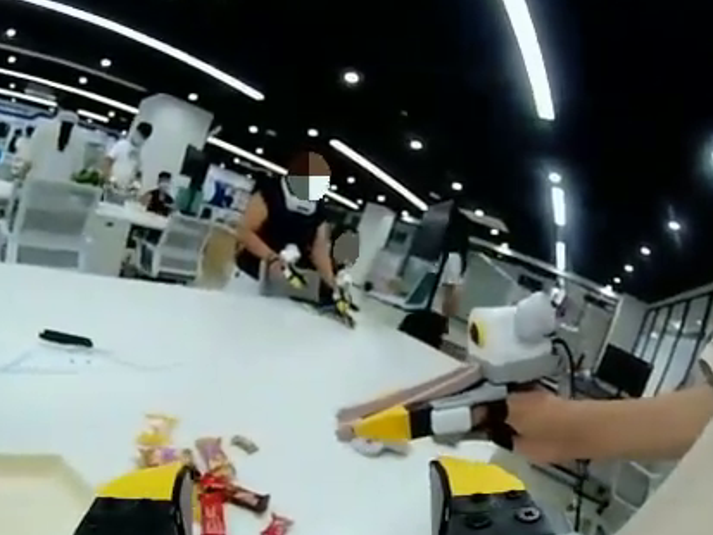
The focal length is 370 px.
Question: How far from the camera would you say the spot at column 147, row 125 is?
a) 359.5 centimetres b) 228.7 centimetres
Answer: a

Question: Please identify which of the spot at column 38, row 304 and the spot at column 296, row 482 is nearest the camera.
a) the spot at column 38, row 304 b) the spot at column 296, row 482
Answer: b

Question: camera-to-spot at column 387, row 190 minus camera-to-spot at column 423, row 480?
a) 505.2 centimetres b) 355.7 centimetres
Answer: a

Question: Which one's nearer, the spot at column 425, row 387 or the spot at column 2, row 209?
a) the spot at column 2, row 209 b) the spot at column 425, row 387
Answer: b

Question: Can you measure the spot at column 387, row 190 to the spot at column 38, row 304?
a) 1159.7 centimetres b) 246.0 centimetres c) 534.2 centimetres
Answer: c

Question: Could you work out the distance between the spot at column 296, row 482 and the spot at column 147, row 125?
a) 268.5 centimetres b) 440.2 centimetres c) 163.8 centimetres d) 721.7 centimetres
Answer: b

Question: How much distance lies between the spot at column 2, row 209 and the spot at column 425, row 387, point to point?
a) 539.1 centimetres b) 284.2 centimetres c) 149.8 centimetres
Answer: b

